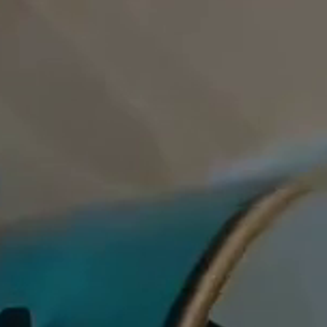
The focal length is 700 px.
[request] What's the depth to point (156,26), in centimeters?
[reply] About 23.6 cm.
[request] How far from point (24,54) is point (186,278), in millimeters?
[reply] About 153 mm.
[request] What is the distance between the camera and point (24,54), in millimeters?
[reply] About 222 mm.
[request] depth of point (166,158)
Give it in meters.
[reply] About 0.237 m.
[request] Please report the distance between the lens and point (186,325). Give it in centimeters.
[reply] About 8.3 cm.
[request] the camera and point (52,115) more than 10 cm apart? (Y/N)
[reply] Y.
